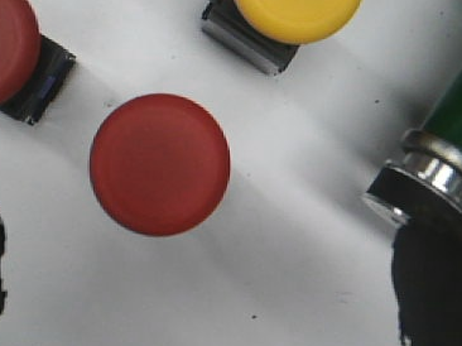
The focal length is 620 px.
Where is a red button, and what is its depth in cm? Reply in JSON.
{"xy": [159, 152], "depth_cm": 16.6}
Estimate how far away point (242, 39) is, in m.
0.22
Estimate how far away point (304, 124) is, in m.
0.25
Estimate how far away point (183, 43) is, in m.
0.24
